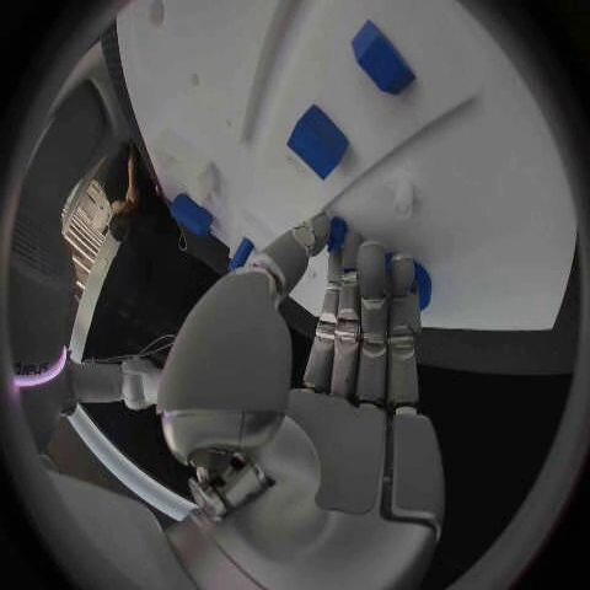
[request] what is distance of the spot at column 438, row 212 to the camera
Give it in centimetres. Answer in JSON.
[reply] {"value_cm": 6.6}
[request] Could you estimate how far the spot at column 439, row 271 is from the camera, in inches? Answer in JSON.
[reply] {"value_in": 3.6}
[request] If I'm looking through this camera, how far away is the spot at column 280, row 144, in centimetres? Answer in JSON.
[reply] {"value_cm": 8.0}
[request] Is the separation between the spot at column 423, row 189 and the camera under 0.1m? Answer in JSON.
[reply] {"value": true}
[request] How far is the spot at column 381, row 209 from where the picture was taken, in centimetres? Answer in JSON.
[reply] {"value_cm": 8.8}
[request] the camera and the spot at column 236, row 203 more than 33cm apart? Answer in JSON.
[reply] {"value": false}
